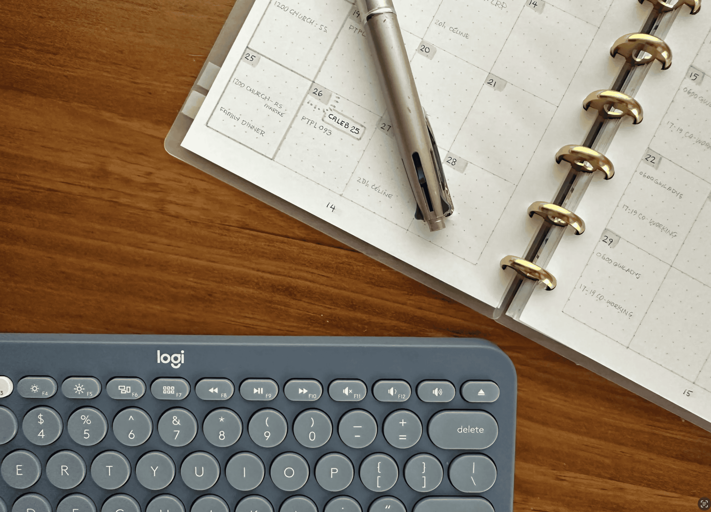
I want to know how far the pen clip at (440, 176) is from the camera. Answer in a sentence.
Seen from the camera, the pen clip at (440, 176) lies at a depth of 0.27m.
I want to know how far the keyboard key at (463, 429) is from the camera. Answer in a sentence.
Seen from the camera, the keyboard key at (463, 429) lies at a depth of 0.25m.
I want to know how far the gold disc binding ring at (585, 160) is from the camera. Answer in a sentence.
Seen from the camera, the gold disc binding ring at (585, 160) lies at a depth of 0.27m.
I want to know how far the point at (368, 67) is from the camera. Answer in a sentence.
Seen from the camera, the point at (368, 67) lies at a depth of 0.27m.
I want to know how far the point at (49, 81) is from the camera. Answer in a sentence.
Seen from the camera, the point at (49, 81) lies at a depth of 0.28m.
I want to know how far the point at (465, 319) is from the camera. Answer in a sentence.
Seen from the camera, the point at (465, 319) lies at a depth of 0.28m.
